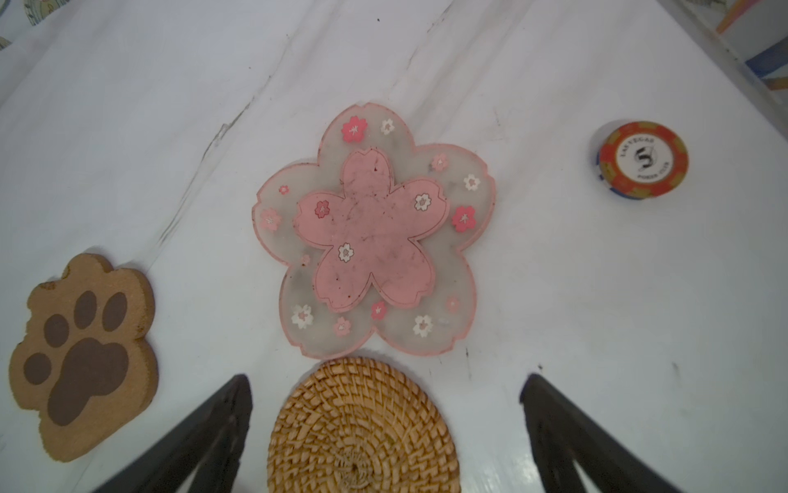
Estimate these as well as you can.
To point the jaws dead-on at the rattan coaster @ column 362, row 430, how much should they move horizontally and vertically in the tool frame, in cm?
left 1.0 cm and down 7.3 cm

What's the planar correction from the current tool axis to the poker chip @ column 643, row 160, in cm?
right 14.1 cm and up 5.3 cm

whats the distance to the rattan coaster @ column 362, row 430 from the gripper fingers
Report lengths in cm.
8.0 cm

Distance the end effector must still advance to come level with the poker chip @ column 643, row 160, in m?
0.085 m

